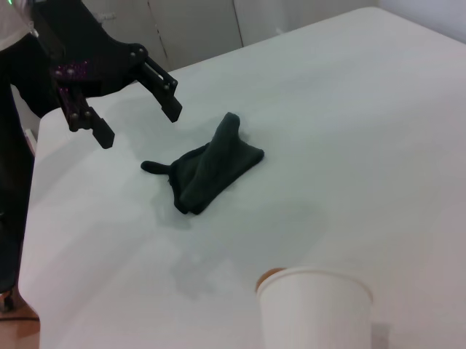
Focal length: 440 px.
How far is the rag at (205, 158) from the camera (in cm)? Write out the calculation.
Physical span: about 9.7 cm
Opposite edges: (172, 187), (238, 130)
Span in pixels = sqrt((238 - 172)^2 + (187 - 130)^2) = 87 px
Distance = focal length * physical span / span in pixels = 440 * 9.7 / 87 = 49.1 cm
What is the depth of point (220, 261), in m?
0.39
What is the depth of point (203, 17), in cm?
176.5
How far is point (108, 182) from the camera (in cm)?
51.7
